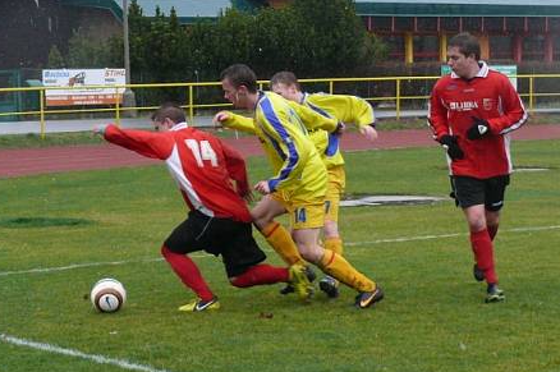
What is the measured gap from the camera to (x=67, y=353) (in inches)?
330

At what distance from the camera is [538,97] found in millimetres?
47044

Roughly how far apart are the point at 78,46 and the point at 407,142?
57.0ft

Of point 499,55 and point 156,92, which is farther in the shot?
point 499,55

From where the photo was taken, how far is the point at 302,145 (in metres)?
9.63

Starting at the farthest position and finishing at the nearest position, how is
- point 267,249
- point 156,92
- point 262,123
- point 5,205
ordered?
point 156,92 > point 5,205 > point 267,249 > point 262,123

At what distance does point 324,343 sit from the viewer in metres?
8.48

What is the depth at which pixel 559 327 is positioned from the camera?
8.77m

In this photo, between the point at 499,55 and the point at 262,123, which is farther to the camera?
the point at 499,55

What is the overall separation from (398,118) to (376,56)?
606 centimetres

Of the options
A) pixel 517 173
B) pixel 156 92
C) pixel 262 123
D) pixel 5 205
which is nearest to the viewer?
pixel 262 123

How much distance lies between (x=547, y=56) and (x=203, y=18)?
1750cm

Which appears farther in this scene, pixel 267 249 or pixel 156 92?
pixel 156 92

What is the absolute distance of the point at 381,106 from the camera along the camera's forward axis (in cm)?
4425

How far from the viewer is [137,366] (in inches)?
313

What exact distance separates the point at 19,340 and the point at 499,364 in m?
3.20

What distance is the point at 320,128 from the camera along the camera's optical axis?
34.3 feet

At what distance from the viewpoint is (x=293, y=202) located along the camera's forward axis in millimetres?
9789

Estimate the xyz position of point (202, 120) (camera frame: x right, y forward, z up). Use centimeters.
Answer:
(-231, 3983, 195)

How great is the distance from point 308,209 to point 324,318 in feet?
2.79

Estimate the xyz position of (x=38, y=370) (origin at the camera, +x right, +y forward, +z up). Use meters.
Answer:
(-1.43, 7.93, -1.09)

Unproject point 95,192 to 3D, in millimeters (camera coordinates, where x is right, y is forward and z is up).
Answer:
(-2921, 21130, -101)

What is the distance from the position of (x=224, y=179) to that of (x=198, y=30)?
3398cm
